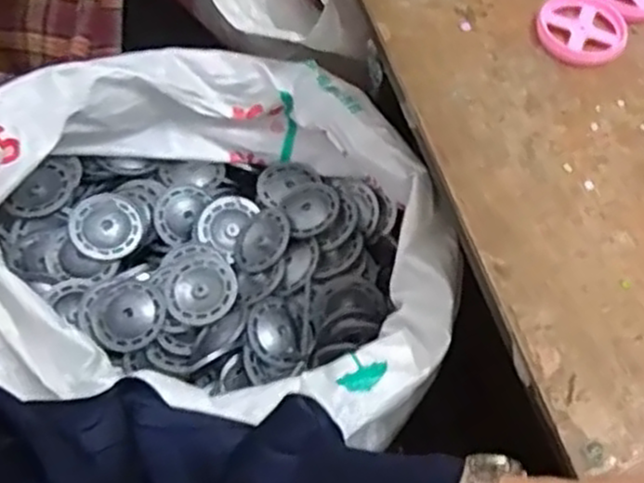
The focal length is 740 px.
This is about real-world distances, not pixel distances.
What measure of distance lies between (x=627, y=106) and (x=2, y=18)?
568mm

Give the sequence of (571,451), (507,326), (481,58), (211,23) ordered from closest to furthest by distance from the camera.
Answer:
1. (571,451)
2. (507,326)
3. (481,58)
4. (211,23)

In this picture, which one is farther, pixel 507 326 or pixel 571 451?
pixel 507 326

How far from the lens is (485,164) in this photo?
458 mm

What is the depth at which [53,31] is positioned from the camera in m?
0.725

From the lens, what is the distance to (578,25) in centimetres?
51.0

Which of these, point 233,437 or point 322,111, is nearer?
point 233,437

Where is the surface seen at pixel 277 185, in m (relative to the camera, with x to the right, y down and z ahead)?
(-0.039, -0.052, 0.680)

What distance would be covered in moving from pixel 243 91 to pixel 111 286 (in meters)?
0.201

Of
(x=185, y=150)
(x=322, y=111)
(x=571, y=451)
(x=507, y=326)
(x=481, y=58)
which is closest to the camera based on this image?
(x=571, y=451)

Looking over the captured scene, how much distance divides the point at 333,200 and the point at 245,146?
111 millimetres

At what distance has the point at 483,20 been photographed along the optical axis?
52.7 centimetres

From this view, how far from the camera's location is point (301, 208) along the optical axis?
651 mm

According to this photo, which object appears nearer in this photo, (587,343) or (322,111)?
(587,343)

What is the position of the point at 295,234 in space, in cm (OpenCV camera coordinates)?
(-2.1, -0.7, 63.9)

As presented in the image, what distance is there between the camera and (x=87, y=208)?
2.177ft

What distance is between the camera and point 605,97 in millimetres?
486

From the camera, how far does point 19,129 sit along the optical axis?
24.52 inches

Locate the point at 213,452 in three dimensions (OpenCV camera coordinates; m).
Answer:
(-0.048, 0.096, 0.357)

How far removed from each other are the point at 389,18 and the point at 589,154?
0.570 ft

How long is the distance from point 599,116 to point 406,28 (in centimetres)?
15.0

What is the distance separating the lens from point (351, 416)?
459 millimetres

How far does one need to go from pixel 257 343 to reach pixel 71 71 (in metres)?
0.272
